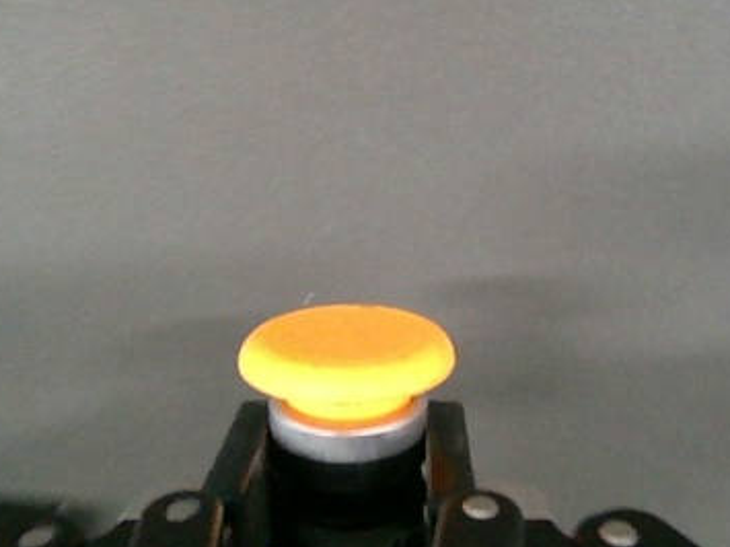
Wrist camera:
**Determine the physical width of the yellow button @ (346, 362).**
4.0 cm

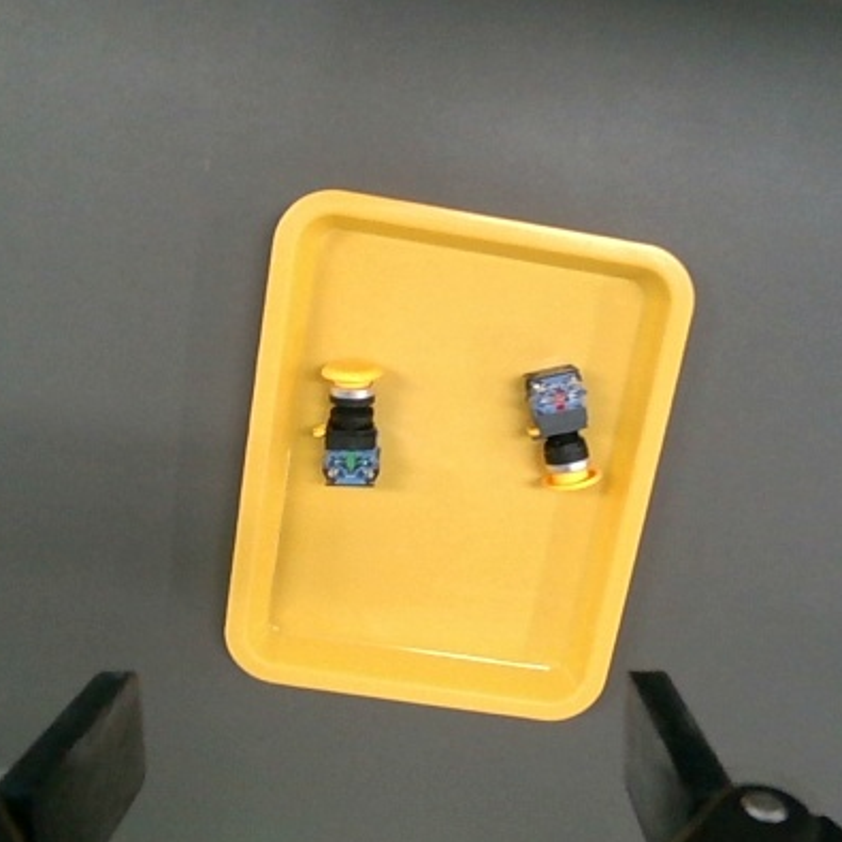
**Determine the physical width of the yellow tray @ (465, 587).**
26.3 cm

